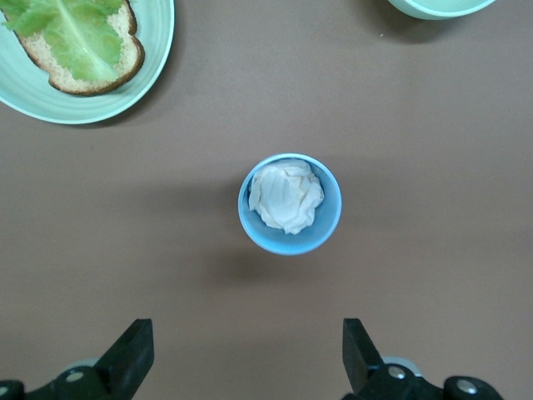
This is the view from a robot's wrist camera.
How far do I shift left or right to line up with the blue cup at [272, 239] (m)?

Something like 0.013 m to the right.

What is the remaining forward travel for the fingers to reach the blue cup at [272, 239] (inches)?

Close to 4.6 in.

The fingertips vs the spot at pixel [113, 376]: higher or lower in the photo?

The fingertips are higher in the photo.

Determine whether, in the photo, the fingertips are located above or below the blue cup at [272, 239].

The fingertips appear below the blue cup at [272, 239] in the photo.

